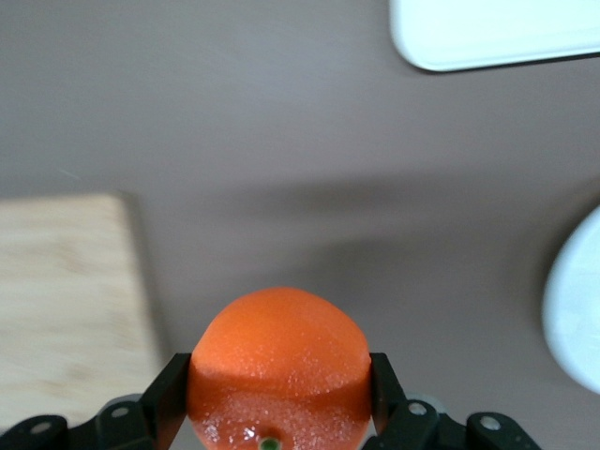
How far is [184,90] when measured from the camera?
0.987ft

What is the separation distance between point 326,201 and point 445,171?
106 millimetres

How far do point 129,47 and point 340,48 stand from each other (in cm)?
17.1

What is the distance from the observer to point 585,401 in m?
0.373

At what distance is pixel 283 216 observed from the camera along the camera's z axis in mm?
328

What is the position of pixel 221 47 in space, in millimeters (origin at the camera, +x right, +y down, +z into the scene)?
(-66, -147, 292)

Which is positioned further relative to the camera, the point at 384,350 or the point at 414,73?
the point at 384,350

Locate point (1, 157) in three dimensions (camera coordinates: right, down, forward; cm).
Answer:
(-26.7, -6.4, 31.9)

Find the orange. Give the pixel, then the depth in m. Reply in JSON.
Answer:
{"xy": [278, 360], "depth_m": 0.126}

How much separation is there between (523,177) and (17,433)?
359 mm

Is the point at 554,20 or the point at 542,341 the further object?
the point at 542,341

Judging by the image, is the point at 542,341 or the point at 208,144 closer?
the point at 208,144

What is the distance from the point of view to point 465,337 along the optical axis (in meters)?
0.357

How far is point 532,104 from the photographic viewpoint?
0.297 meters

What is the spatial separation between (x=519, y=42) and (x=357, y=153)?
15.1cm

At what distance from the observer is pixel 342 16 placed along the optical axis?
11.16 inches

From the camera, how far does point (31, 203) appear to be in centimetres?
32.0

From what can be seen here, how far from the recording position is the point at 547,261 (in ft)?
1.093
